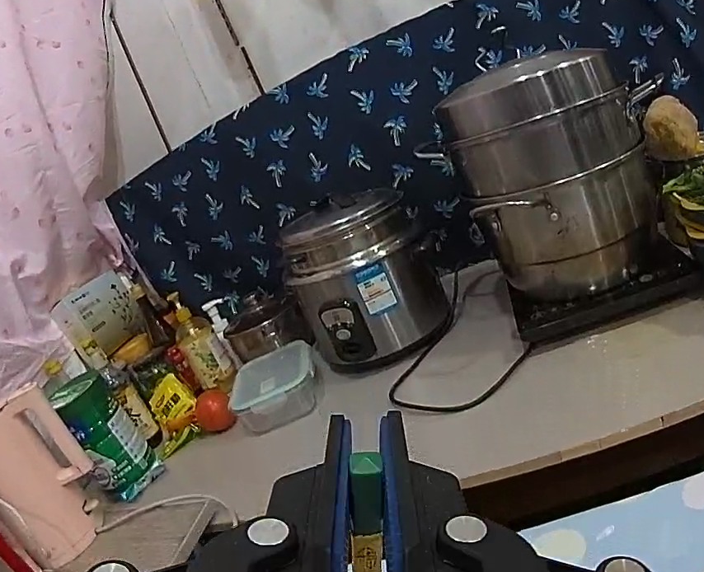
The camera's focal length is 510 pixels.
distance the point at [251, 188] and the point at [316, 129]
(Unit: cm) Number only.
19.9

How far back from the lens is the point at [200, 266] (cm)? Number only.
121.0

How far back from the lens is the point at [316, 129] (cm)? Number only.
100.5

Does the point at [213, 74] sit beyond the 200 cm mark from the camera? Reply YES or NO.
NO.

